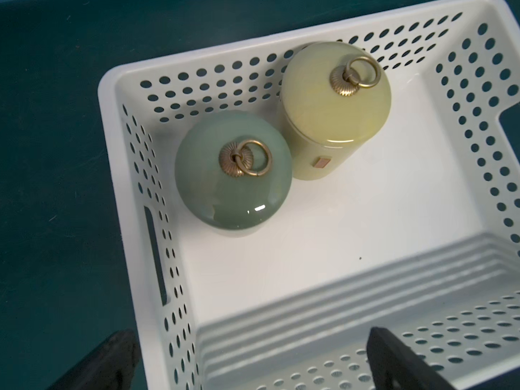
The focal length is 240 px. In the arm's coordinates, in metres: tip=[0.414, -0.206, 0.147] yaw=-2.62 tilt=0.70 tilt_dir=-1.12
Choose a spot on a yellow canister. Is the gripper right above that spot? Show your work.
Yellow canister: pixel (335, 93)
Going straight down, the gripper lands at: (245, 290)
Offset right in the image: about 0.058 m
Offset up in the image: about 0.129 m
Image right, in the arm's axes = (cos(yaw), sin(yaw)) = (cos(-2.62), sin(-2.62)) = (-0.867, -0.498)
Image up, in the arm's axes = (-sin(yaw), cos(yaw)) = (0.498, -0.867)
Move = offset right * image right + offset up * image up = 0.058 * (-0.867, -0.498) + 0.129 * (0.498, -0.867) = (0.014, -0.141) m
Target = tip + move = (0.414, -0.206) + (0.014, -0.141) = (0.428, -0.347) m
Distance to move = sqrt(0.014^2 + (-0.141)^2) = 0.142 m
Lined up (within 0.02 m)? 0.142 >= 0.02, so no
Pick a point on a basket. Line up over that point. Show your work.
Basket: pixel (442, 243)
Going straight down, the gripper lands at: (245, 290)
Offset right in the image: about 0.198 m
Offset up in the image: about 0.040 m
Image right, in the arm's axes = (cos(yaw), sin(yaw)) = (cos(-2.62), sin(-2.62)) = (-0.867, -0.498)
Image up, in the arm's axes = (-sin(yaw), cos(yaw)) = (0.498, -0.867)
Move = offset right * image right + offset up * image up = 0.198 * (-0.867, -0.498) + 0.040 * (0.498, -0.867) = (-0.152, -0.133) m
Target = tip + move = (0.414, -0.206) + (-0.152, -0.133) = (0.262, -0.339) m
Distance to move = sqrt((-0.152)^2 + (-0.133)^2) = 0.202 m
Already lined up (within 0.02 m)? 0.202 >= 0.02, so no
